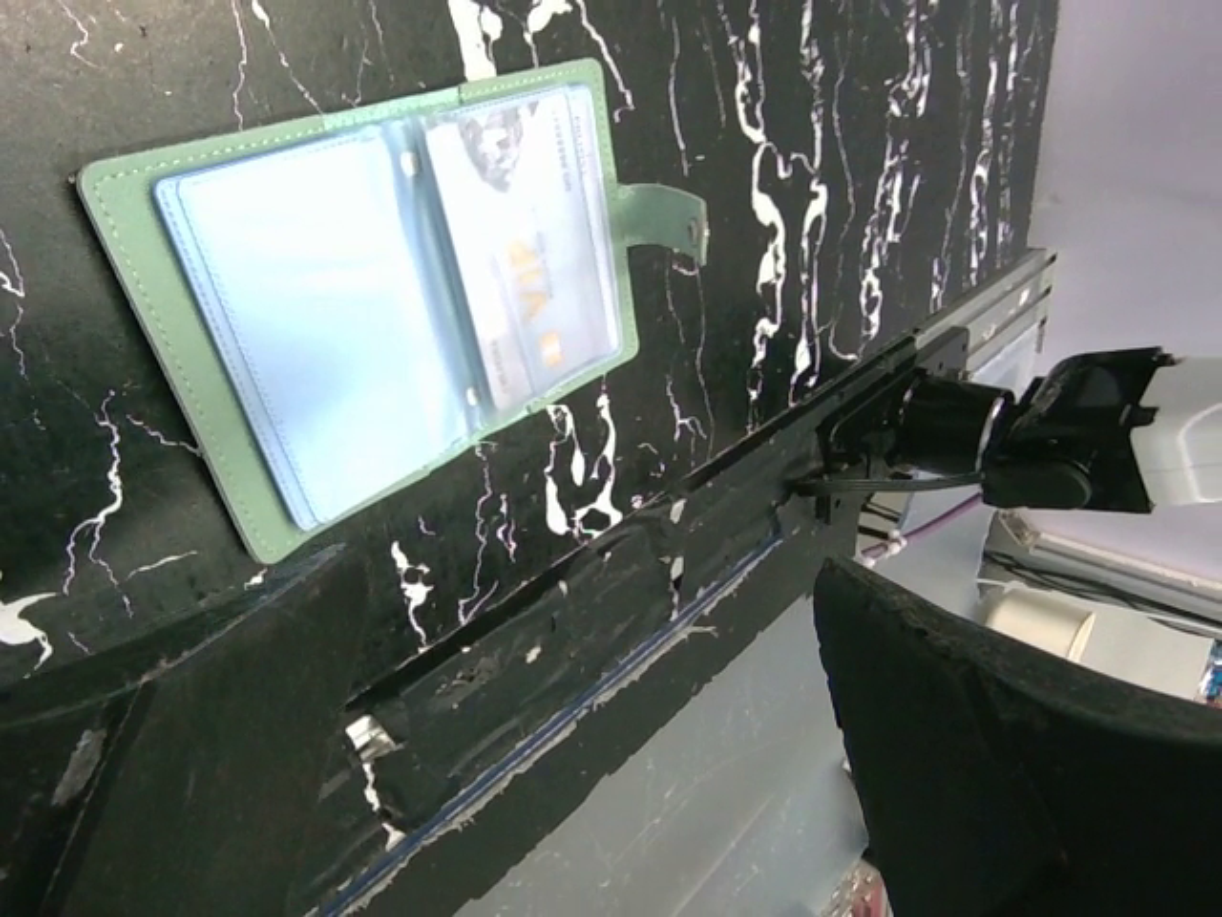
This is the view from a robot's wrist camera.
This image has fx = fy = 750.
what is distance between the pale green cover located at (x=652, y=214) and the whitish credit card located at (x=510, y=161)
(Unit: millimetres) Estimated: 66 mm.
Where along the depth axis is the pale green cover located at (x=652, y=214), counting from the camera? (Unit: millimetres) That's 269 mm.
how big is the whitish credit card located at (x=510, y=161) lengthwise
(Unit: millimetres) Roughly 88 mm.
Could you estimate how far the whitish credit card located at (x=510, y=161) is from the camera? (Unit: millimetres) Roughly 222 mm from the viewpoint.
